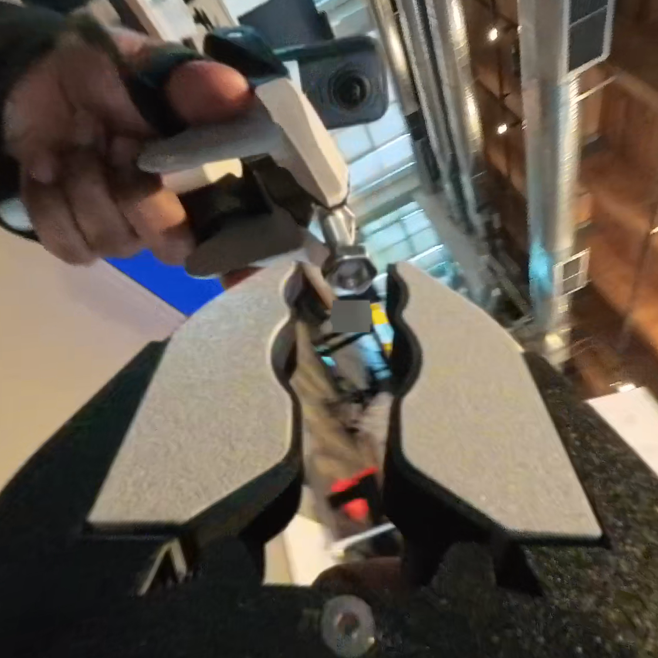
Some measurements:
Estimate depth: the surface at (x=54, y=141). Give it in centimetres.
19.1 cm.

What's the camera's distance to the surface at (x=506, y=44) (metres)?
4.359 m.

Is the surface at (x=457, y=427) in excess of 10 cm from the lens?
No.

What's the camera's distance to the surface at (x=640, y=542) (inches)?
2.4 in.

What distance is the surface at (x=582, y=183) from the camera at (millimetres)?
4126 mm.

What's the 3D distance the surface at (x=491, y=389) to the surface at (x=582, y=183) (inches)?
190.4 in.

